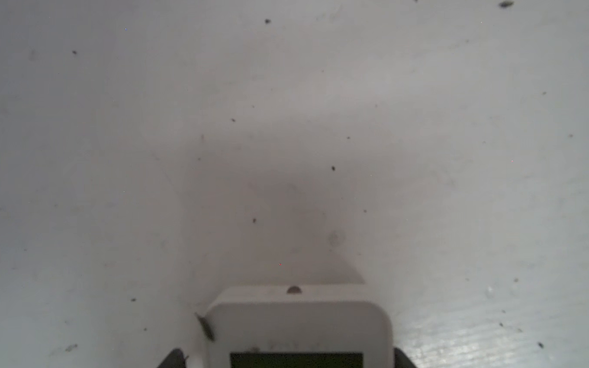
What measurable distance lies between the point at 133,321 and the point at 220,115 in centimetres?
7.6

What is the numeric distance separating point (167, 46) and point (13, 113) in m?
0.059

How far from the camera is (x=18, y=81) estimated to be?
0.098 m

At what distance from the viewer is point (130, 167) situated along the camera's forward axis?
0.320 ft

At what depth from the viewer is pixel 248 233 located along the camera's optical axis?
0.098 meters

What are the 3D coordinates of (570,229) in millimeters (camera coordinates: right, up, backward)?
(83, -13, -91)

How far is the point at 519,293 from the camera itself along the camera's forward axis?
0.094 metres

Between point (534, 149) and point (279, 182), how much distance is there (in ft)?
0.252

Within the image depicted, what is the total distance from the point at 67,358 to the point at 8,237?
4.7cm

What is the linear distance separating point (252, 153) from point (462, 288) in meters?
0.079

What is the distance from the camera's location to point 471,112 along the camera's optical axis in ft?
0.297

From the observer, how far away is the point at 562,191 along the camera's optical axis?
91mm

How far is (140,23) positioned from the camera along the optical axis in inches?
3.74

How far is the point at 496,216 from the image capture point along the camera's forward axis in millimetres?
92

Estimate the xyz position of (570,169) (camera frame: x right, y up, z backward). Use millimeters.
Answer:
(81, 4, -90)

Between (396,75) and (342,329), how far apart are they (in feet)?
0.235

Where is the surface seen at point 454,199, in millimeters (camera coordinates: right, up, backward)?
(49, -5, -93)

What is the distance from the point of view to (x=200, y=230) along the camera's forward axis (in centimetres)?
9.8
